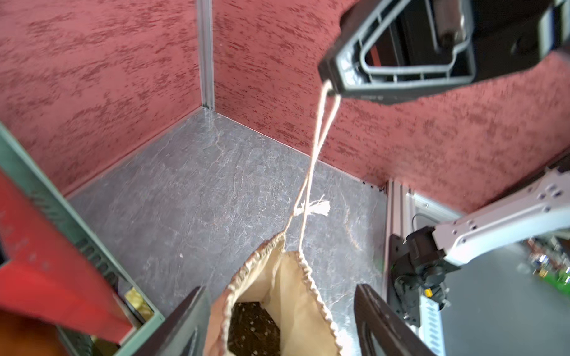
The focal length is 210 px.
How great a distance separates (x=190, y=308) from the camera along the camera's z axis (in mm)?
79

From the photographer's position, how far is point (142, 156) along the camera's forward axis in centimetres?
56.8

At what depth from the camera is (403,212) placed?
657 millimetres

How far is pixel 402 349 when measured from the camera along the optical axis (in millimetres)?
61

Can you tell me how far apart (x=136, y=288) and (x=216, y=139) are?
45.3 cm

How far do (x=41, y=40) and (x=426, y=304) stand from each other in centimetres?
88.0

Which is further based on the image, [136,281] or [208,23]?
[208,23]

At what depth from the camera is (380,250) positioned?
0.554m

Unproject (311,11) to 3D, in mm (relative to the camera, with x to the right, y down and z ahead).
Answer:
(68, -399, 534)

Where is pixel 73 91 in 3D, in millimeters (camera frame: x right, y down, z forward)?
(-418, -161, 406)

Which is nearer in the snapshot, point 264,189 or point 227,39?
point 264,189

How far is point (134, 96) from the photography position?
536 mm

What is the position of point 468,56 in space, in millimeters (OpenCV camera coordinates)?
(90, -56, 104)

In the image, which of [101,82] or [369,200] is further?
[369,200]

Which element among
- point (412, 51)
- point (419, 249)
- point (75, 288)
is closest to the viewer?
point (412, 51)

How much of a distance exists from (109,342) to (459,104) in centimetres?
85.1

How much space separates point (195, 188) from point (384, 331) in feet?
1.785

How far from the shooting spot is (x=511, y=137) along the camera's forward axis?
53.9cm

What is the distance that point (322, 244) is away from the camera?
1.728ft

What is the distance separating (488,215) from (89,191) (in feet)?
2.574

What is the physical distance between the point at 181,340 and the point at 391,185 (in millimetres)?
764

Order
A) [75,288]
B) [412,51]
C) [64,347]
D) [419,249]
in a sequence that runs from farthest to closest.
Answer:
[419,249] > [64,347] > [75,288] > [412,51]

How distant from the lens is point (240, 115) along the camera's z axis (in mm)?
815
